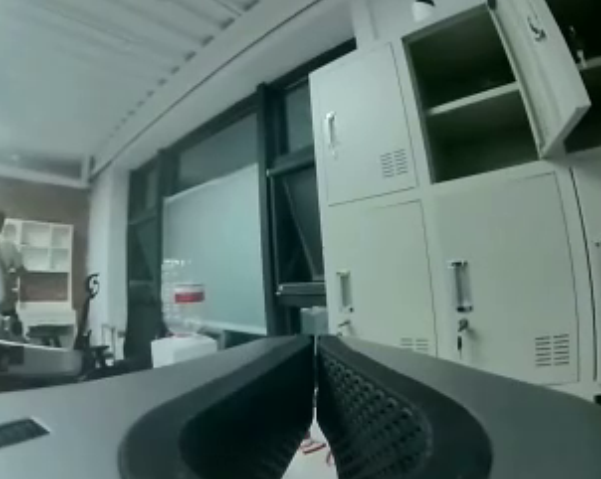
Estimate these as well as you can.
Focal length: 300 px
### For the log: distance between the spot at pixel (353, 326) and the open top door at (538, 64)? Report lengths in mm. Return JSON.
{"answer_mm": 704}

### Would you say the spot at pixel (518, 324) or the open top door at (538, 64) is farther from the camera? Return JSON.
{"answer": "spot at pixel (518, 324)"}

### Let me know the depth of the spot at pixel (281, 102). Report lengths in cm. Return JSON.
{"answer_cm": 209.7}

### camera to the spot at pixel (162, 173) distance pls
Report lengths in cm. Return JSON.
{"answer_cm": 309.0}

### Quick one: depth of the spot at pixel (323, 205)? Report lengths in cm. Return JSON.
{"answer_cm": 83.5}

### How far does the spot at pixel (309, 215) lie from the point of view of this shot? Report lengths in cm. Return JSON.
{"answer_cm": 189.4}

